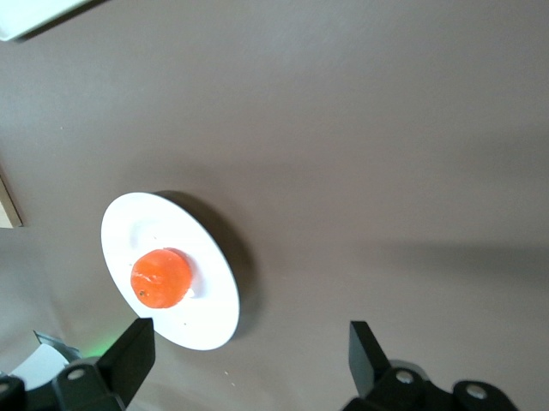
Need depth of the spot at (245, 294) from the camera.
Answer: Approximately 39.6 centimetres
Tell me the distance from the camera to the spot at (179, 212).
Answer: Approximately 34.7 centimetres
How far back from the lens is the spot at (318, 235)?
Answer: Approximately 31.6 centimetres
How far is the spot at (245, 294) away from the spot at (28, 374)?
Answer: Approximately 62.8 centimetres
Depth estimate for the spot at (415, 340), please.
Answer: Approximately 30.9 centimetres
